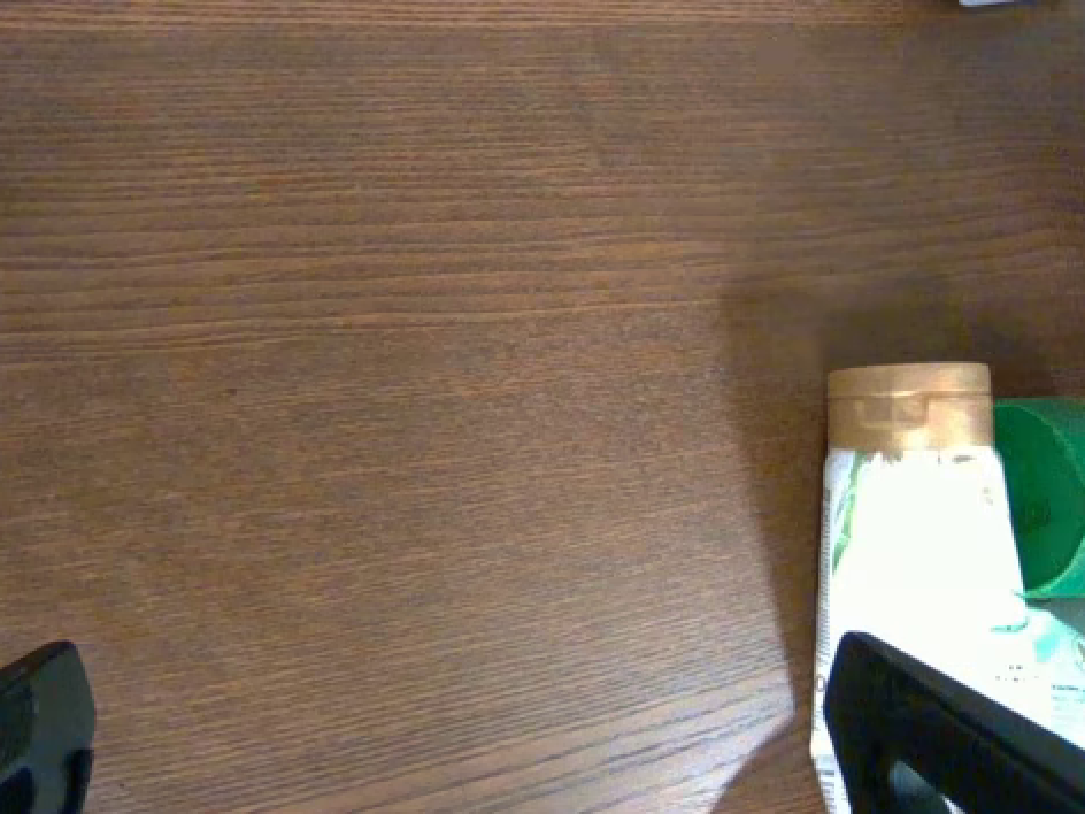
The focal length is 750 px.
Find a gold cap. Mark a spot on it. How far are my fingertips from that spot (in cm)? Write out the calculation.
Where the fingertips would meet: pixel (456, 680), depth ≈ 9.5 cm
Gold cap: pixel (904, 405), depth ≈ 23.7 cm
Ahead = object depth - fingertip depth = 23.7 - 9.5 = 14.2 cm
Right of the fingertips ≈ 14.2 cm
Down from the fingertips ≈ -3.7 cm
Total distance = √(ahead² + right² + down²) = √(14.2² + 14.2² + (-3.7)²) = 20.4 cm
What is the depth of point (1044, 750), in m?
0.068
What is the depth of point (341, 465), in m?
0.243
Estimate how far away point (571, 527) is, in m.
0.256
